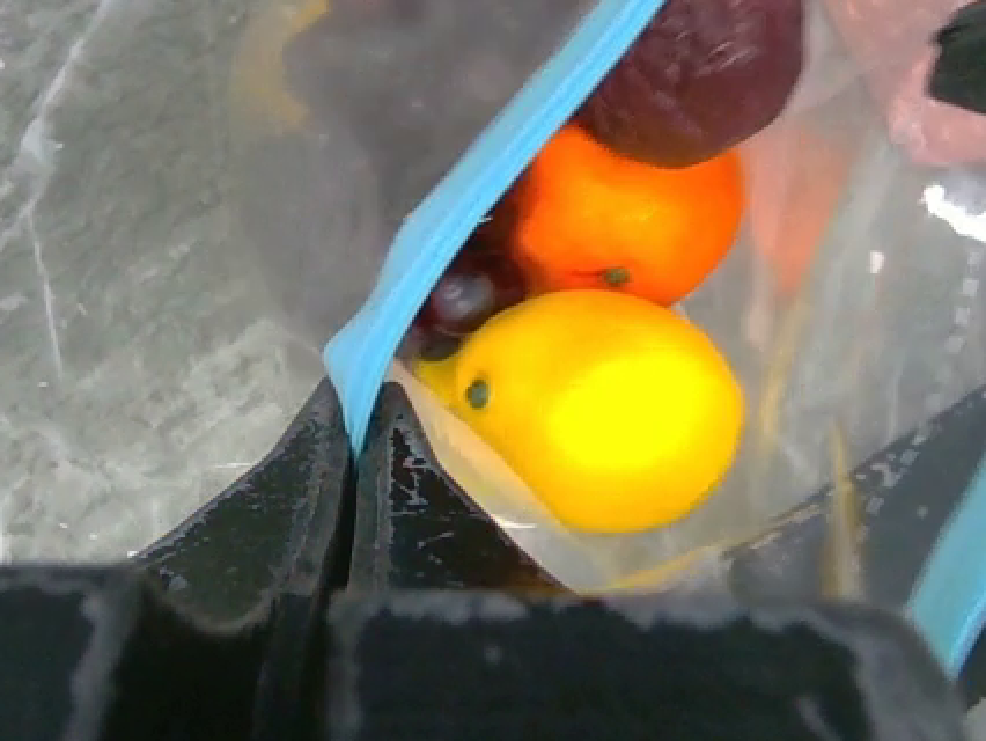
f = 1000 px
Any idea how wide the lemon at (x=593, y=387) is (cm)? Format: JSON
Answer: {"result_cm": 6.3}
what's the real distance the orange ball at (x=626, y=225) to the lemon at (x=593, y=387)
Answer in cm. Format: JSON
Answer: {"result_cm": 4.3}
